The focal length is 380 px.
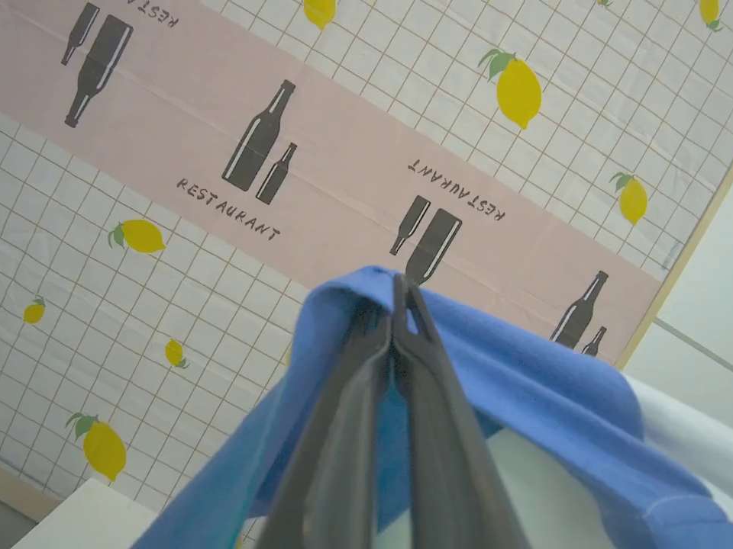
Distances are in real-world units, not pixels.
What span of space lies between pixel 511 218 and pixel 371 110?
308 millimetres

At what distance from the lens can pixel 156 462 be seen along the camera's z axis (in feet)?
2.216

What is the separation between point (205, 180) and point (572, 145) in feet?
2.110

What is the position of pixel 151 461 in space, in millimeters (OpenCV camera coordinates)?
(-384, 335, 676)

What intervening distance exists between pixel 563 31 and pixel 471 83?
0.648 feet

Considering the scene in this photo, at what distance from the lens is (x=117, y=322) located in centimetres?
65.6

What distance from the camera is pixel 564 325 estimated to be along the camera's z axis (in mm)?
667

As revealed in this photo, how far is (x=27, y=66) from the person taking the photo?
62.5 cm

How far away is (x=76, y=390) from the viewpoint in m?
0.671

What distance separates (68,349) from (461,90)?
82.9cm

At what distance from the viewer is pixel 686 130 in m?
0.644

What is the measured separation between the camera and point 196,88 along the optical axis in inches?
24.37

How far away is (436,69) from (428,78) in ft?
0.072

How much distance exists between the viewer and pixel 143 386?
663 millimetres

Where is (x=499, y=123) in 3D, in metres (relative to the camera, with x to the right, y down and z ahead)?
(0.233, -0.266, 0.635)

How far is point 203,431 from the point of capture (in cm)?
66.6

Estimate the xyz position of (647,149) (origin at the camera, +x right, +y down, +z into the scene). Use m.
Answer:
(0.511, -0.228, 0.645)

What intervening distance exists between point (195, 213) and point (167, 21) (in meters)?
0.326
